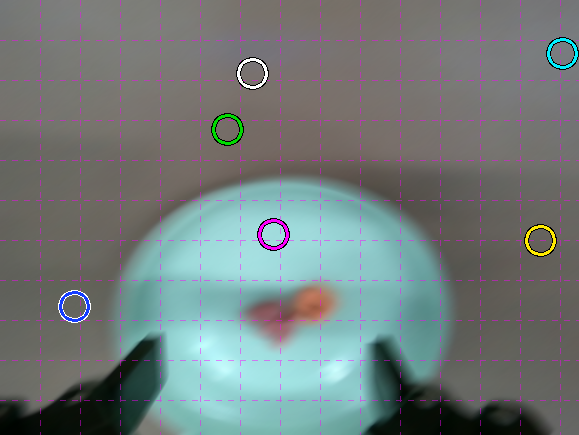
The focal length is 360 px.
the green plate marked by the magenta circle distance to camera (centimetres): 22
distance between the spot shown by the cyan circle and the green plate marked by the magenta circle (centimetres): 19
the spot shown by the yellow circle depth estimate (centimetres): 23
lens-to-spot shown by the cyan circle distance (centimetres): 20
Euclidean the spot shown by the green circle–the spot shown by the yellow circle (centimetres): 21
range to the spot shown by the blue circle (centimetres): 23
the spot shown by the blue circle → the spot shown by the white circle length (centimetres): 19
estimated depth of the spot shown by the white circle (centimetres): 19
